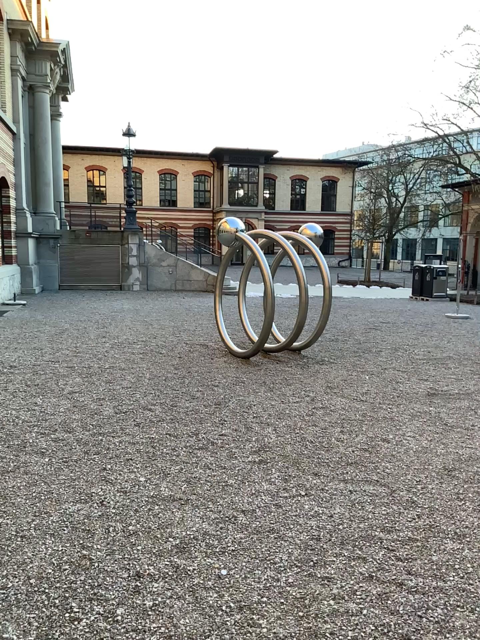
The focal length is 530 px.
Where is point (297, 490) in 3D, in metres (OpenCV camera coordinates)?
(0.41, 1.23, 3.66)

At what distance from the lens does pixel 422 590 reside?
2590 millimetres

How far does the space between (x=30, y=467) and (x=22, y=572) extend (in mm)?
1315

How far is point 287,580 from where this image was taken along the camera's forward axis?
2.66 m

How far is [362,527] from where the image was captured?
10.4 feet

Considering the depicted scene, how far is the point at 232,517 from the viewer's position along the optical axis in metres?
3.25

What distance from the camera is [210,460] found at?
4121 millimetres

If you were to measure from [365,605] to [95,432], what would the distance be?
2803mm

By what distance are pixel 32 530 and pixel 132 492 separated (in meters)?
0.67

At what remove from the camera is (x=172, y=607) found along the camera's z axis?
7.96 feet

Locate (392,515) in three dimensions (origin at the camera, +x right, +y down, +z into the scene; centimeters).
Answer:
(97, 127, 334)

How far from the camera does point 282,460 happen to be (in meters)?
4.17

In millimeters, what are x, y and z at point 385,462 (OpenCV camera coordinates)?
(1147, 1174, 4156)

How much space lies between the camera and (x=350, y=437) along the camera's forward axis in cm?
464

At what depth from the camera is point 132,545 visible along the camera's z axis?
9.56 feet
